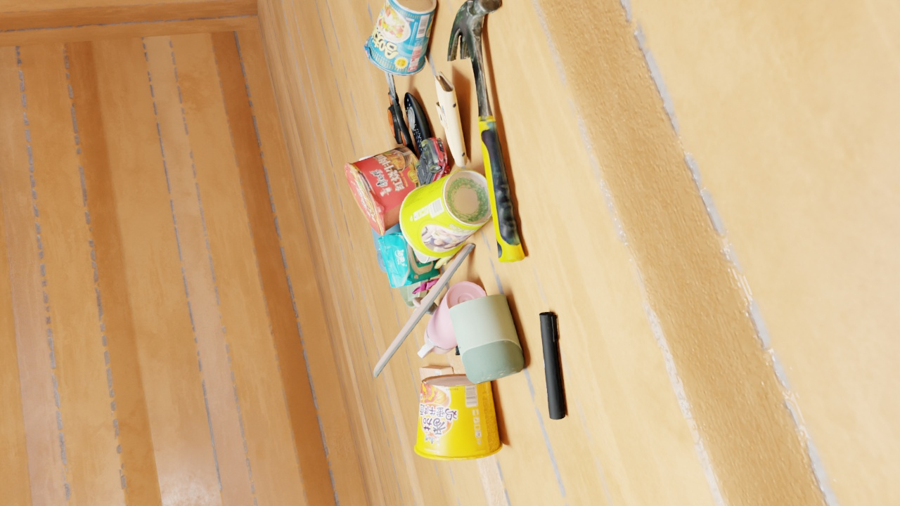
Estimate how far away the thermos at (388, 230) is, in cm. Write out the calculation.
Opposite edges: (365, 157), (385, 272)
True size across the line of sight ≈ 22.0 cm
Size in pixels = sqrt((385 - 365)^2 + (272 - 157)^2) = 117 px
Focal length ≈ 650 px
Distance from the camera = focal length * true size / size in pixels = 650 * 22.0 / 117 = 122.2 cm
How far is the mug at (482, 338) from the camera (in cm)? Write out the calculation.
Opposite edges: (474, 299), (498, 379)
True size across the line of sight ≈ 11.5 cm
Size in pixels = sqrt((498 - 474)^2 + (379 - 299)^2) = 84 px
Distance from the camera = focal length * true size / size in pixels = 650 * 11.5 / 84 = 89.0 cm
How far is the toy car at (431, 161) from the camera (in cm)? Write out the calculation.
Opposite edges: (430, 137), (430, 183)
True size across the line of sight ≈ 7.2 cm
Size in pixels = 183 - 137 = 46 px
Distance from the camera = focal length * true size / size in pixels = 650 * 7.2 / 46 = 101.7 cm
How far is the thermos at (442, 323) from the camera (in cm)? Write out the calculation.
Opposite edges: (468, 281), (423, 357)
True size across the line of sight ≈ 14.1 cm
Size in pixels = sqrt((468 - 423)^2 + (357 - 281)^2) = 88 px
Distance from the camera = focal length * true size / size in pixels = 650 * 14.1 / 88 = 104.1 cm
